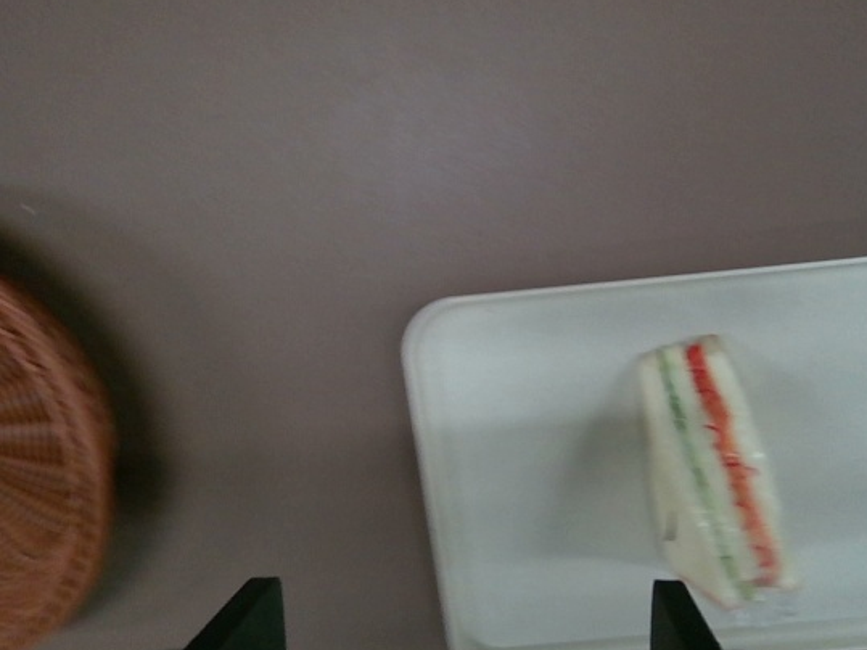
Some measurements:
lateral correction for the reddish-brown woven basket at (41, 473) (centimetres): 28.2 to the left
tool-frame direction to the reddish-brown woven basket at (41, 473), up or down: down
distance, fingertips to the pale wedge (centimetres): 19.8
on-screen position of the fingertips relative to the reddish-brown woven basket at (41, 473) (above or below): below
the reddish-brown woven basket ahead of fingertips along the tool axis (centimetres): 21.8
